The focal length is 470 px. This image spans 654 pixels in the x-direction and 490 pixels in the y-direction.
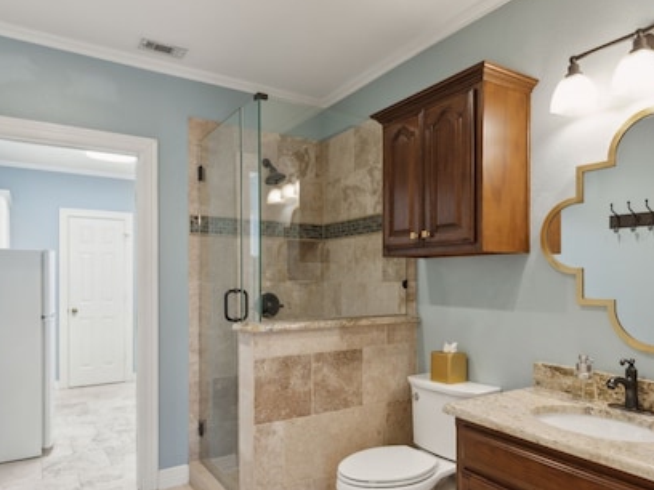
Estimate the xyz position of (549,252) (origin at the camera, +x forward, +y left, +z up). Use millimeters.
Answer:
(2071, -988, -35)

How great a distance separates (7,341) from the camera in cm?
355

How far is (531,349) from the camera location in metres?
2.13

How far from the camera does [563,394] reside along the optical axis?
76.4 inches

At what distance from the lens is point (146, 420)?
2.98 metres

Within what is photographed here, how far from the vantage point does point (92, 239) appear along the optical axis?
6.03 meters

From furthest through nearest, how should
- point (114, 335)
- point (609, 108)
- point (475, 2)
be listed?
point (114, 335)
point (475, 2)
point (609, 108)

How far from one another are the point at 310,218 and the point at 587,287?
1.76 meters

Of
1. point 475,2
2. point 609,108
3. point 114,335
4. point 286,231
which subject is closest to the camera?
point 609,108

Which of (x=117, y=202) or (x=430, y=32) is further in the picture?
(x=117, y=202)

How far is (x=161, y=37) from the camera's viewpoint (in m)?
2.86

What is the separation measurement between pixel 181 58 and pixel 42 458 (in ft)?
10.1

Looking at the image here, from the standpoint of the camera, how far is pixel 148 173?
3086 millimetres

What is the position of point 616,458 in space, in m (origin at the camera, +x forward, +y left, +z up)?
(1.23, -0.78, -0.58)

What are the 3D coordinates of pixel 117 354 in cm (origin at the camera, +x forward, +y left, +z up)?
(606, 265, -141)

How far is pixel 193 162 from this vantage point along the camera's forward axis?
3.25m

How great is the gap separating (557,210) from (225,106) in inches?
92.4

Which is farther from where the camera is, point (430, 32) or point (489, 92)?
point (430, 32)

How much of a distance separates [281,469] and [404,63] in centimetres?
247

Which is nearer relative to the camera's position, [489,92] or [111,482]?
[489,92]

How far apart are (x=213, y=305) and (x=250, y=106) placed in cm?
126

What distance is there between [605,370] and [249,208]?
191cm

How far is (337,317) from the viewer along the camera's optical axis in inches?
104
